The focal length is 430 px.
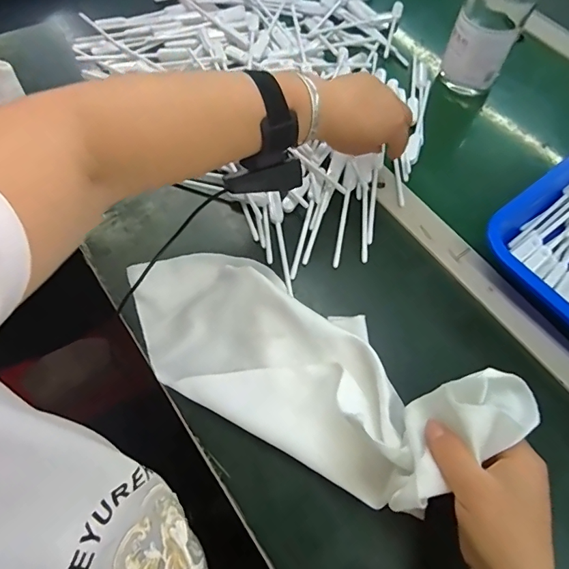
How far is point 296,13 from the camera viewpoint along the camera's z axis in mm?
604

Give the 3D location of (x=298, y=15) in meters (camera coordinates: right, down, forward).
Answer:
(0.020, -0.380, 0.611)

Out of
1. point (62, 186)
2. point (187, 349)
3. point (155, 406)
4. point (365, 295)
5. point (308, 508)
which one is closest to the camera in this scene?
point (62, 186)

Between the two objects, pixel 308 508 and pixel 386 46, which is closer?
pixel 308 508

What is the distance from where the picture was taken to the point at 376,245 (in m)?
0.459

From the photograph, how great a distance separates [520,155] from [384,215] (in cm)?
28.2

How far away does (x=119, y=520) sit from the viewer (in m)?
0.267

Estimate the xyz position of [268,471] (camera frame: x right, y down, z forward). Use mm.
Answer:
(-13, 151, 350)

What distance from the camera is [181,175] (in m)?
0.337

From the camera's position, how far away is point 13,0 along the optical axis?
0.652m

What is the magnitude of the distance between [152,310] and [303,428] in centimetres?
18.2

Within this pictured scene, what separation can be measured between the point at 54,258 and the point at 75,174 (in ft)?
0.187

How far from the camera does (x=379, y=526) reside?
0.337 m

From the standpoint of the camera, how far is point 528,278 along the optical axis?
43.0cm

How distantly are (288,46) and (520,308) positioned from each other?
43.7 cm

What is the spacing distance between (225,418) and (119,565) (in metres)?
0.127

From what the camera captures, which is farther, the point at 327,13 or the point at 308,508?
the point at 327,13

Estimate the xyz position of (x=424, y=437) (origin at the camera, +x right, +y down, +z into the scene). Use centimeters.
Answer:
(10.2, 11.2, 31.5)

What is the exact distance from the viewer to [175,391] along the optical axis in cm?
37.3

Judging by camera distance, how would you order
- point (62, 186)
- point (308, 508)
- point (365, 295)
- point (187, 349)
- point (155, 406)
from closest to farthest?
point (62, 186)
point (308, 508)
point (187, 349)
point (365, 295)
point (155, 406)

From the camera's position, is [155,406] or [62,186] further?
[155,406]

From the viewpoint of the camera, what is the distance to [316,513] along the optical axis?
342 millimetres

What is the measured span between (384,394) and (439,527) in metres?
0.106
